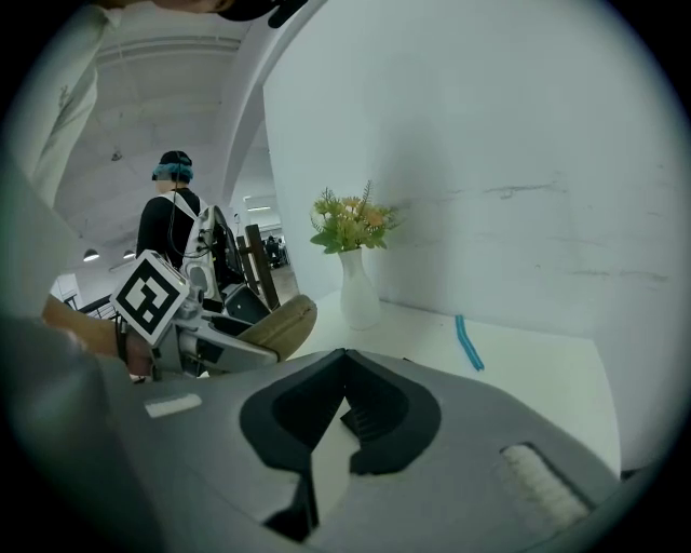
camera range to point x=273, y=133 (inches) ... 27.0
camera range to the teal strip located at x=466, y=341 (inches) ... 10.2
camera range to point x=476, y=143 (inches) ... 8.2
